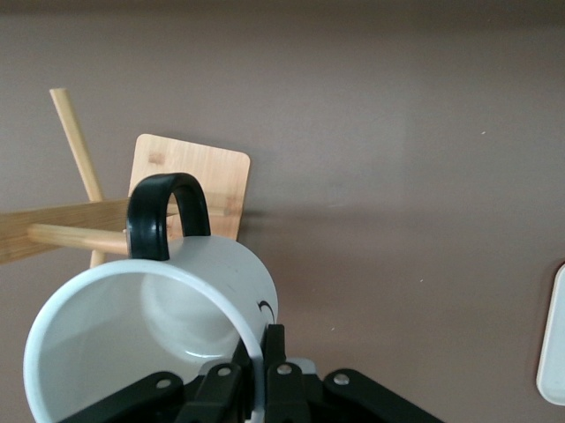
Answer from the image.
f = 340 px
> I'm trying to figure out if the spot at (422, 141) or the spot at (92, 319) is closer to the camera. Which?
Between the spot at (422, 141) and the spot at (92, 319), the lens is nearest to the spot at (92, 319).
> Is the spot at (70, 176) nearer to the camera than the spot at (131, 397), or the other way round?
Of the spot at (131, 397) and the spot at (70, 176), the camera is closer to the spot at (131, 397).
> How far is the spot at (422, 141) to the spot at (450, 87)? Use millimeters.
The segment joining the spot at (422, 141) and the spot at (450, 87) has a length of 79 mm.
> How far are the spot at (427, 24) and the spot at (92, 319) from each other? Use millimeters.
The Euclidean distance from the spot at (427, 24) to the spot at (92, 319) measures 503 mm.
